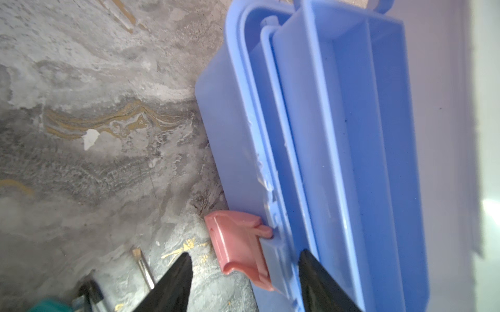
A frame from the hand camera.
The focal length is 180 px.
Tool tip moves 0.04 meters along its heading. Still short of the pink latch afterwards? Write 1 for yes and 0 for no.

0

Determine the left-right offset of the pink latch from the fingertips. Tell me briefly.

Maybe 0.005 meters left.

